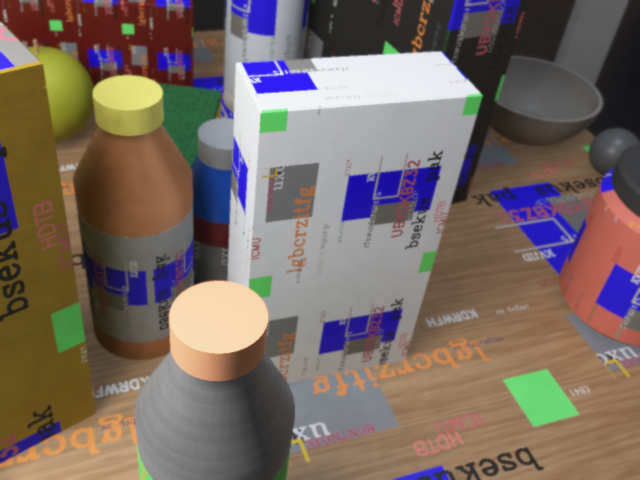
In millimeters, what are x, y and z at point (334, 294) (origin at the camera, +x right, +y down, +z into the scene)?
(7, 27, 360)

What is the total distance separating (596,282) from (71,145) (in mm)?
380

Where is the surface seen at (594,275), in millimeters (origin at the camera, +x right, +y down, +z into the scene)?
(165, 21, 435)

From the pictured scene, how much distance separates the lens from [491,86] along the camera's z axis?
475mm

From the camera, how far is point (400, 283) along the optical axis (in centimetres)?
37.1

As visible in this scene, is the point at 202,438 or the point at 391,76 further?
the point at 391,76

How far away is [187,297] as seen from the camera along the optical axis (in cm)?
22.6

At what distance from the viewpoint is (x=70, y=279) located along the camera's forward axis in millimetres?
305

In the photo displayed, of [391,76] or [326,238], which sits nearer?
[391,76]

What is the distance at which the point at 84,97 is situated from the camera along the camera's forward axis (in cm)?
51.7

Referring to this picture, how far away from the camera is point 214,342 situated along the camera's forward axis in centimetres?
21.4

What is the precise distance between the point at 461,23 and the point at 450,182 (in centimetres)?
14.1

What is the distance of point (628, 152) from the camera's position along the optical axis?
1.395 feet

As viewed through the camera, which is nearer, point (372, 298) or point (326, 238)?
point (326, 238)

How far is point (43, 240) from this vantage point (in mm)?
284

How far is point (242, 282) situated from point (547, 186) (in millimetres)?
316

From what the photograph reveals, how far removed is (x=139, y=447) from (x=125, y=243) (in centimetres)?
12.2
